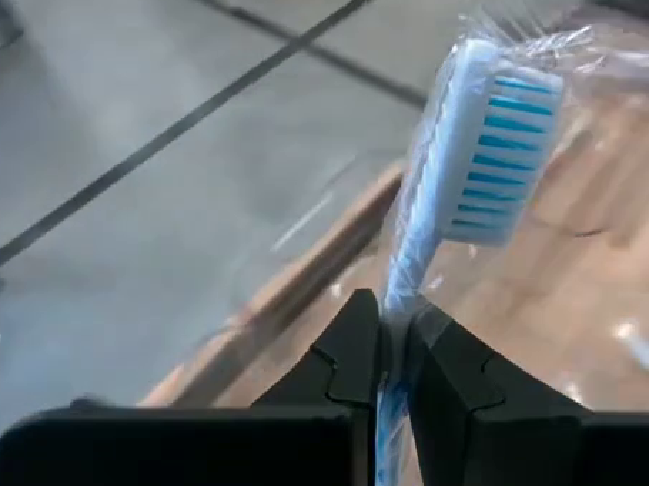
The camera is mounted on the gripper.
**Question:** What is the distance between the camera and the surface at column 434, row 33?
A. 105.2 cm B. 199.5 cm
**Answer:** B.

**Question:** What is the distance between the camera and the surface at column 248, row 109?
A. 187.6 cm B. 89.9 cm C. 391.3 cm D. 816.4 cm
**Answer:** A.

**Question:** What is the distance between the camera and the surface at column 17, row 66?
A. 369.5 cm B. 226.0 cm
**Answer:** B.

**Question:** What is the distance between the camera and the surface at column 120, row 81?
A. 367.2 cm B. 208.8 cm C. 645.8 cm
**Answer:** B.

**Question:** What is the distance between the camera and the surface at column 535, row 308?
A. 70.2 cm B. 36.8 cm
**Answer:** B.

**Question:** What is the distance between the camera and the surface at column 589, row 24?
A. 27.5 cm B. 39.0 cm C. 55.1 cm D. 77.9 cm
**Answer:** C.

